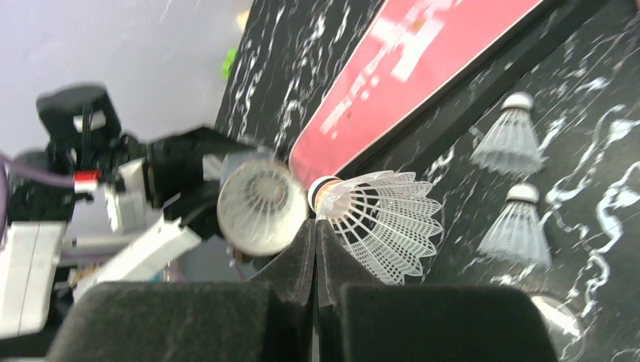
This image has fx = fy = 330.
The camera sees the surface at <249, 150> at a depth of 40.9cm.
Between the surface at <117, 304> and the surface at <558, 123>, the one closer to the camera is the surface at <117, 304>.
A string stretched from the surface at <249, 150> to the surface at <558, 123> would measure 33.8cm.
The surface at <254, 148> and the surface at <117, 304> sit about 39.3cm from each other.
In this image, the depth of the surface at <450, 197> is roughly 39.0cm.
